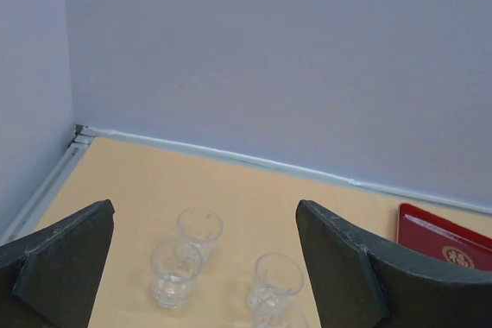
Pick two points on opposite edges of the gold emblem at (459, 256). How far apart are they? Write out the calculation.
Actual span ≈ 5.5 cm
Edge pixels: (443, 252), (472, 260)
Span in pixels = √((472 − 443)² + (260 − 252)²) = 30 px
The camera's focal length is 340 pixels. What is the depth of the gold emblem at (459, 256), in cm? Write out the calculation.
Distance = focal length × actual span ÷ span in pixels = 340 × 5.5 ÷ 30 = 62.3 cm
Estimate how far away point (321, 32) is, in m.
0.565
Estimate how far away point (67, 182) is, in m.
0.567
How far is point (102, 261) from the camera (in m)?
0.138
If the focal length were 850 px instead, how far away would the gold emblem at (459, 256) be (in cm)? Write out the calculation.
Distance = focal length × actual span ÷ span in pixels = 850 × 5.5 ÷ 30 = 155.8 cm
